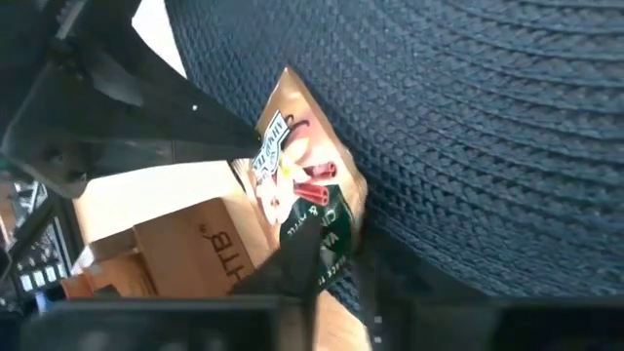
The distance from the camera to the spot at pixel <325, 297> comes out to 150 mm.
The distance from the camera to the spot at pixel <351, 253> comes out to 110 mm.
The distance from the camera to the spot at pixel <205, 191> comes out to 196 mm.
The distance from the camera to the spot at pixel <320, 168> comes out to 118 mm.
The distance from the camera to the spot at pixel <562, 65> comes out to 75 mm.
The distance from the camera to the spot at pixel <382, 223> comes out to 119 mm.
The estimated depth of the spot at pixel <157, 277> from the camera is 142 mm.
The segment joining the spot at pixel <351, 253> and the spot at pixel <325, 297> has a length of 51 mm.
